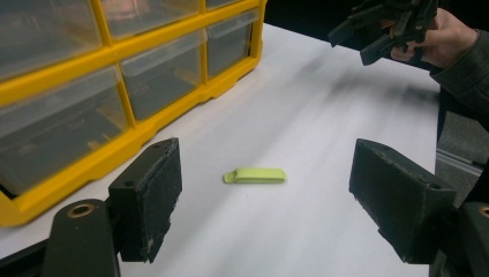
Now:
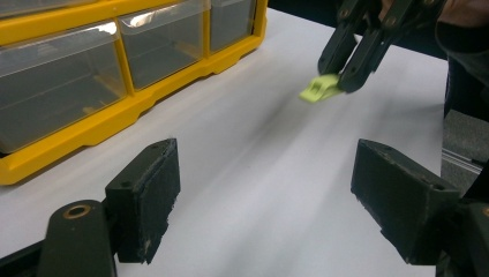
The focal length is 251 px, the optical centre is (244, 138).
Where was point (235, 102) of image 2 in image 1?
[234, 127]
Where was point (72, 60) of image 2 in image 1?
[76, 104]
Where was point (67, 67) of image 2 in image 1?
[72, 111]
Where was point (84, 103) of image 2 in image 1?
[89, 140]
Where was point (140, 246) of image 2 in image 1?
on the gripper
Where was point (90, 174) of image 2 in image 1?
hidden
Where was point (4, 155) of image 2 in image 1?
[13, 196]
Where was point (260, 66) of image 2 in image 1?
[257, 87]
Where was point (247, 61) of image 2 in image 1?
[244, 83]
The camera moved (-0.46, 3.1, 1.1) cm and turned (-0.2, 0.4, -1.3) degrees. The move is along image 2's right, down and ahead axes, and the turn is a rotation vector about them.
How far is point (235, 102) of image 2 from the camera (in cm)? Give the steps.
Same point in image 1: (234, 127)
Lens distortion: small
Corrected for the turn = (234, 127) rotated by (0.2, -0.4, 1.3) degrees = (233, 126)
Shift in y = 126 - 102 = 24 px
Pixels from centre = 126 - 138 = -12 px
Depth = (focal length * move down - pixels from centre * move ahead) / shift = (251 * 3.1 - (-12) * 1.1) / 24 = (778.1 - (-13.2)) / 24 = 791.3 / 24 = 33.0 cm
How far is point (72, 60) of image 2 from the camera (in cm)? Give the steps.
Same point in image 1: (76, 104)
Lens distortion: small
Corrected for the turn = (76, 104) rotated by (0.2, -0.4, 1.3) degrees = (74, 99)
Shift in y = 99 - 60 = 39 px
Pixels from centre = 99 - 138 = -39 px
Depth = (focal length * move down - pixels from centre * move ahead) / shift = (251 * 3.1 - (-39) * 1.1) / 39 = (778.1 - (-42.9)) / 39 = 821 / 39 = 21.1 cm
